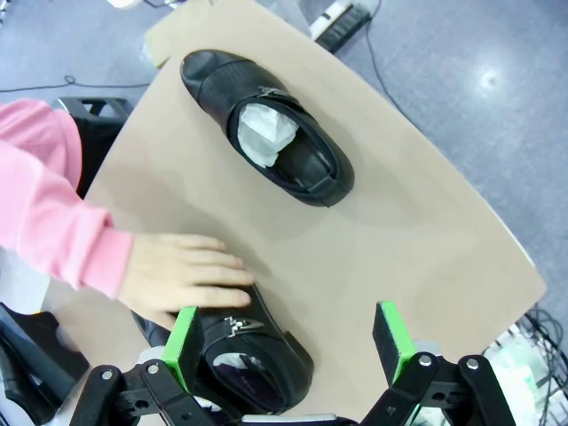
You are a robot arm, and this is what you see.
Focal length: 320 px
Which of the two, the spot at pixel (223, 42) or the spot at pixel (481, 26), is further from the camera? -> The spot at pixel (481, 26).
